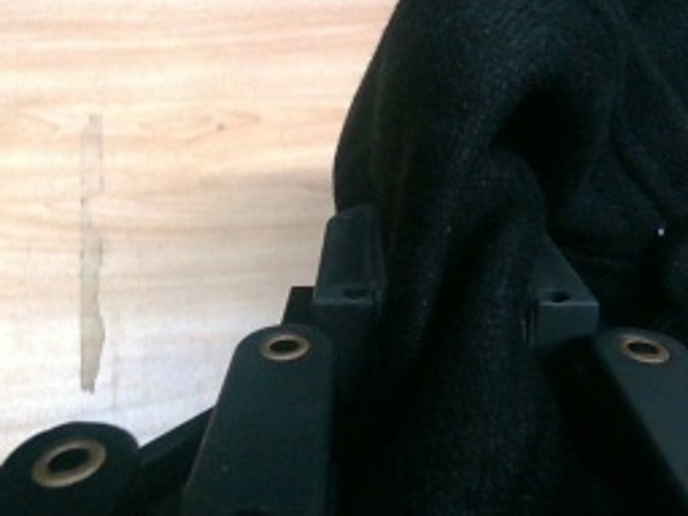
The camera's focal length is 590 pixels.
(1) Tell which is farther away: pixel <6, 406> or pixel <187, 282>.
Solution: Pixel <187, 282>.
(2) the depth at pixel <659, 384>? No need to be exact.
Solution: Around 65 mm.
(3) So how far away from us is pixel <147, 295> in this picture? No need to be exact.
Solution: Around 249 mm.
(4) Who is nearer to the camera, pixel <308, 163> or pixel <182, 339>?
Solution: Pixel <182, 339>.
